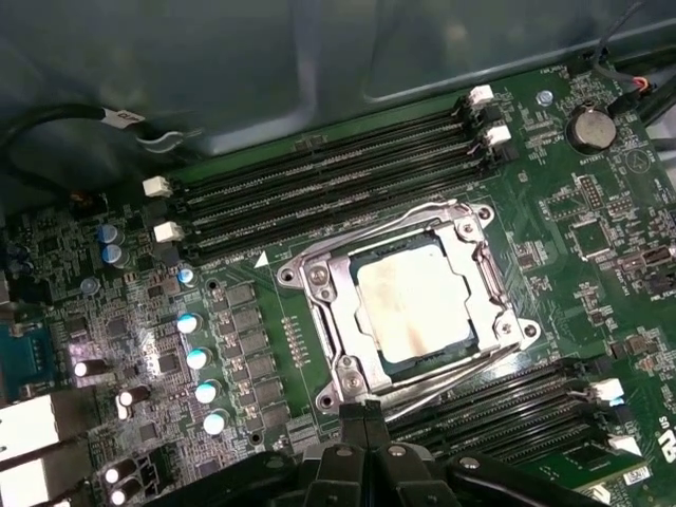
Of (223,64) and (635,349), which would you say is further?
(635,349)

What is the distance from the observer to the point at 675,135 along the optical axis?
224mm

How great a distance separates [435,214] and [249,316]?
9.2 cm

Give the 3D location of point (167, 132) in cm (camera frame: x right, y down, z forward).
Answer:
(-6.9, -5.1, 17.0)

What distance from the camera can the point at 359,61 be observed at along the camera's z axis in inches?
6.39

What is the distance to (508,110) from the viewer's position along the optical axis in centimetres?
20.4

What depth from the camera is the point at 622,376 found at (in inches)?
7.20

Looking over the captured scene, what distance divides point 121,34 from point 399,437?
0.559ft

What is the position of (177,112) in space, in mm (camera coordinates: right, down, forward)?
(-61, -56, 160)

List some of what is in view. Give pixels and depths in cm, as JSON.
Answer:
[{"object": "cpu", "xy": [412, 305], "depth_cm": 17.6}, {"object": "motherboard", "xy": [592, 211], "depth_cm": 19.7}]

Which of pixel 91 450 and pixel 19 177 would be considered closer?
pixel 19 177

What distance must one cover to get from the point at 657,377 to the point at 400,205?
137 mm

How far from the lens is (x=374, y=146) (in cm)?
19.7

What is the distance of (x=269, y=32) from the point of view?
0.441ft

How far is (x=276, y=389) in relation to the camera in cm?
16.8

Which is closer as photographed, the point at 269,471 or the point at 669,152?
the point at 269,471

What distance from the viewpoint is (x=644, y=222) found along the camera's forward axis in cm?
19.7

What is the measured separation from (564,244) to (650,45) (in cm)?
13.2
